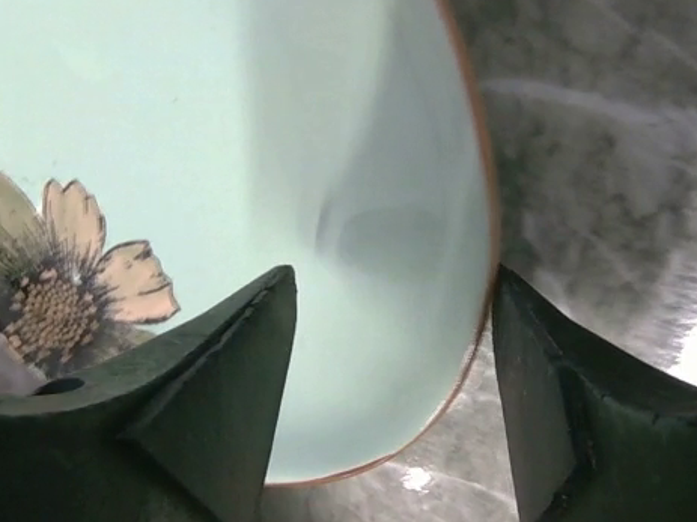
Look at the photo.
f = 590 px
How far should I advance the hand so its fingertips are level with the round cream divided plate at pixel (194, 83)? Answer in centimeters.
~4.8 cm
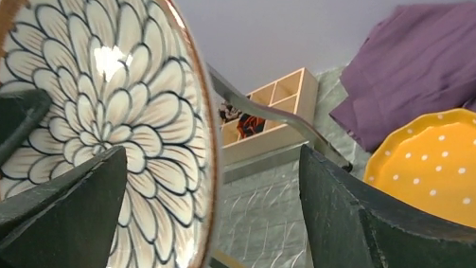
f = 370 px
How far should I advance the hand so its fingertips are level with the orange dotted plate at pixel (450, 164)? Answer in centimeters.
~16.5 cm
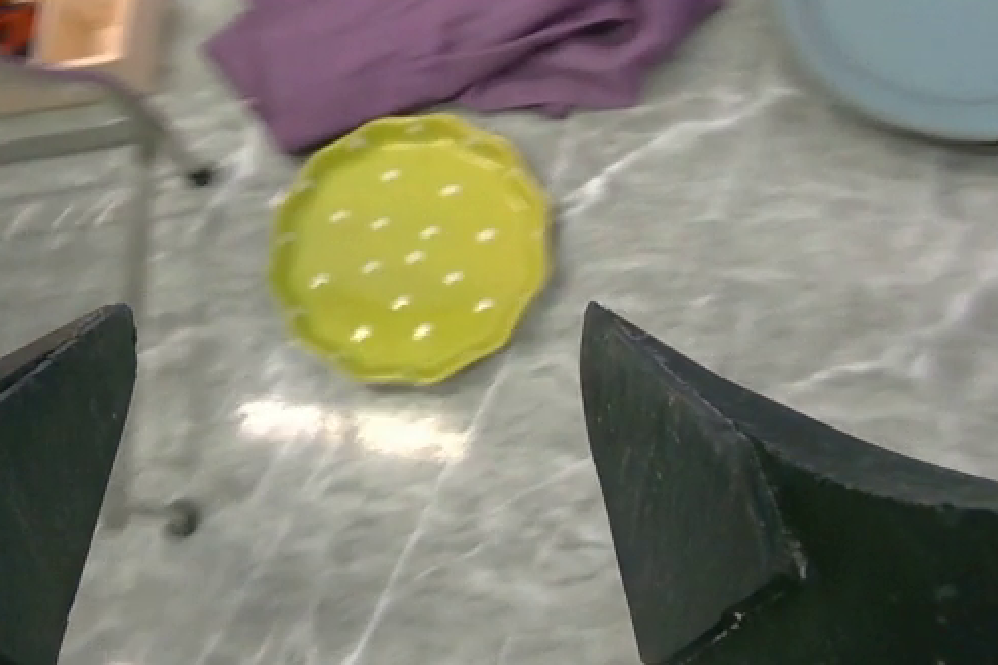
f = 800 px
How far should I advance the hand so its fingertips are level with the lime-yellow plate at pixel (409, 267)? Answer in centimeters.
~24.9 cm
